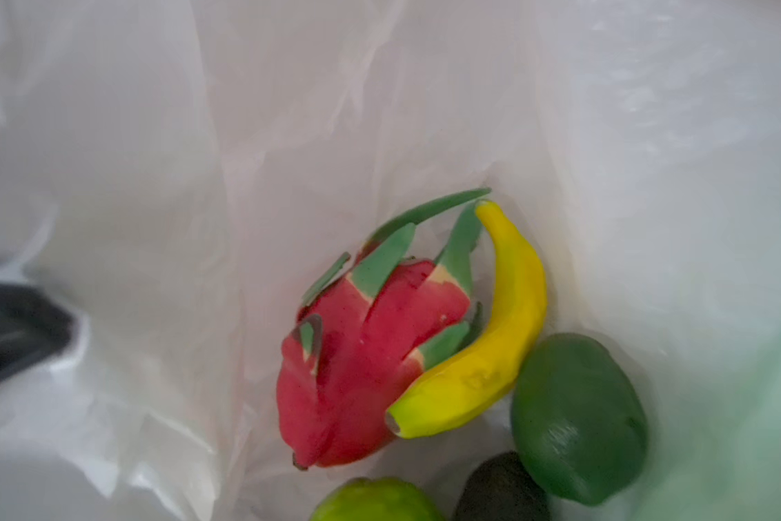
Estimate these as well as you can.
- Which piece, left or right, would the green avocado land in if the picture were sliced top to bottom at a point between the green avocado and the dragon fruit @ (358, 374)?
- right
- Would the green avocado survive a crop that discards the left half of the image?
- yes
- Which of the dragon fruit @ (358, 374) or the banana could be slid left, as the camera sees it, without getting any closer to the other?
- the dragon fruit
